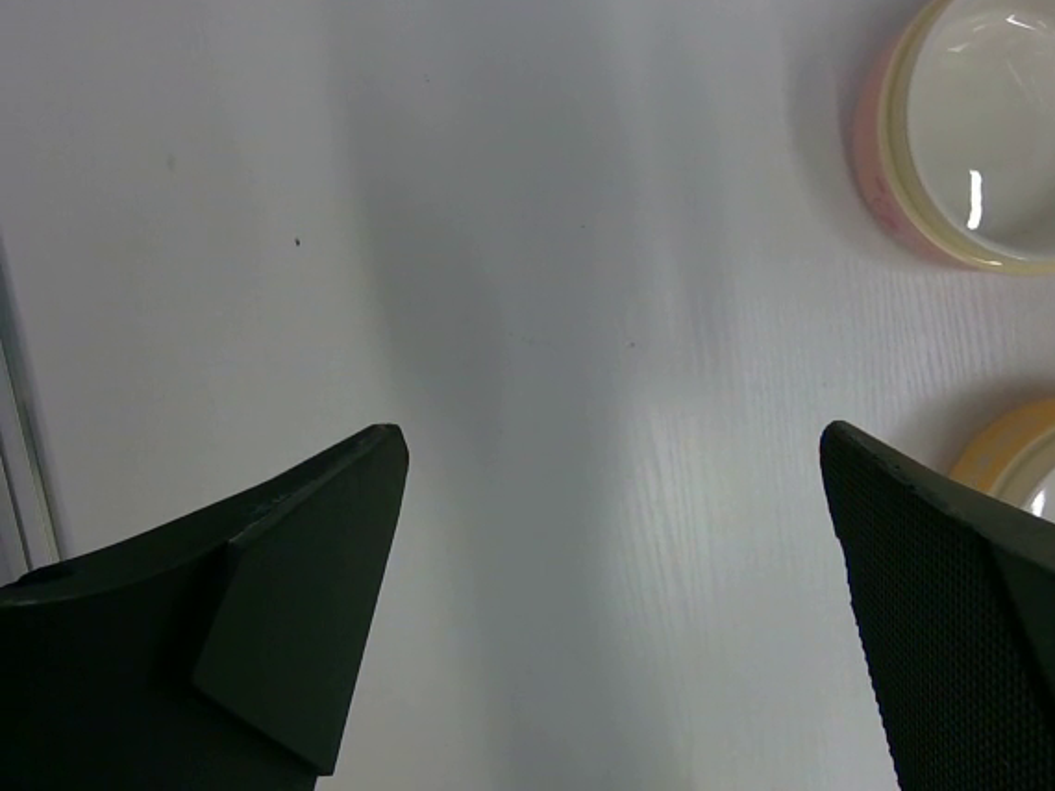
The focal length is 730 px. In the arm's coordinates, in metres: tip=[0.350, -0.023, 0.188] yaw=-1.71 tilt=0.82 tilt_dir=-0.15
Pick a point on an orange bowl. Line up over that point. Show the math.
Orange bowl: at (1037, 439)
Going straight down, the gripper lands at: (610, 372)
Error right in the picture ≈ 0.168 m
Error up in the picture ≈ -0.026 m
Picture right, in the arm's axes = (cos(yaw), sin(yaw)) = (cos(-1.71), sin(-1.71)) = (-0.139, -0.990)
Picture up, in the arm's axes = (-sin(yaw), cos(yaw)) = (0.990, -0.139)
Move = error right × picture right + error up × picture up = 0.168 × (-0.139, -0.990) + (-0.026) × (0.990, -0.139) = (-0.049, -0.163) m
Target = tip + move = (0.350, -0.023) + (-0.049, -0.163) = (0.301, -0.186) m
Length of the move = √((-0.049)² + (-0.163)²) = 0.170 m
Lined up to begin with (within 0.02 m)? 0.170 ≥ 0.02, so no
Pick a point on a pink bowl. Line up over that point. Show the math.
Pink bowl: at (885, 125)
Going straight down, the gripper lands at: (610, 372)
Error right in the picture ≈ 0.105 m
Error up in the picture ≈ 0.095 m
Picture right, in the arm's axes = (cos(yaw), sin(yaw)) = (cos(-1.71), sin(-1.71)) = (-0.139, -0.990)
Picture up, in the arm's axes = (-sin(yaw), cos(yaw)) = (0.990, -0.139)
Move = error right × picture right + error up × picture up = 0.105 × (-0.139, -0.990) + 0.095 × (0.990, -0.139) = (0.079, -0.117) m
Target = tip + move = (0.350, -0.023) + (0.079, -0.117) = (0.429, -0.140) m
Length of the move = √(0.079² + (-0.117)²) = 0.141 m
Lined up to begin with (within 0.02 m)? 0.141 ≥ 0.02, so no
